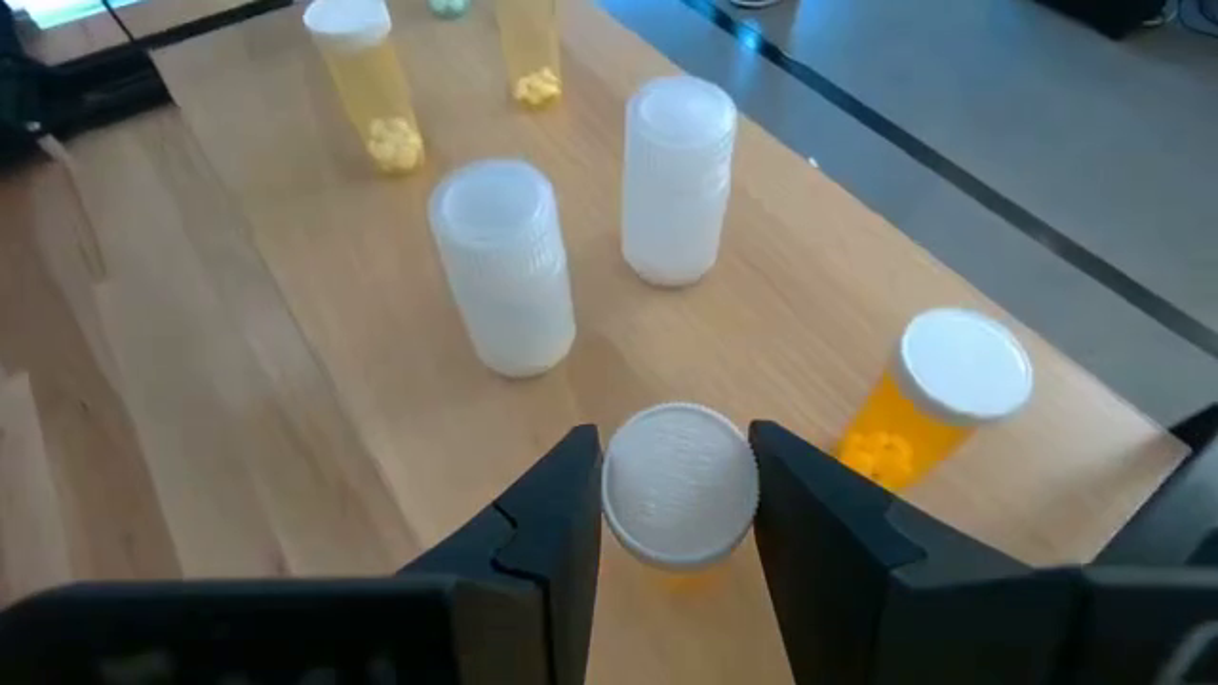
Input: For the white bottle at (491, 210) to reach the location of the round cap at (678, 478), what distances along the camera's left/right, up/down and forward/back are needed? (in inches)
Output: right by 1.6 inches; down by 2.2 inches; back by 2.1 inches
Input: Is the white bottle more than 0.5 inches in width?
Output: yes
